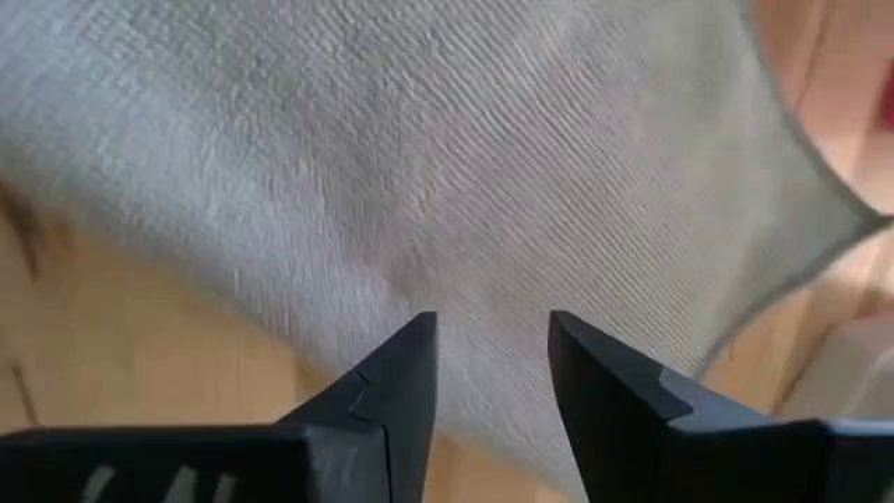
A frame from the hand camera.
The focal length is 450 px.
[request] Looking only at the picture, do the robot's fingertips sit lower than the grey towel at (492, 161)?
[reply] Yes.
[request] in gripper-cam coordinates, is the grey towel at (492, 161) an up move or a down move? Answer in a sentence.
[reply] It has to go up to point at the grey towel.
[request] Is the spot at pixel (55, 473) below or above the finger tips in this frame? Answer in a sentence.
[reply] In the frame, the spot at pixel (55, 473) is below the finger tips.
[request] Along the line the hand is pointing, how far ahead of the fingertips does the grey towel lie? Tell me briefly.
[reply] About 3.2 cm, forward only.
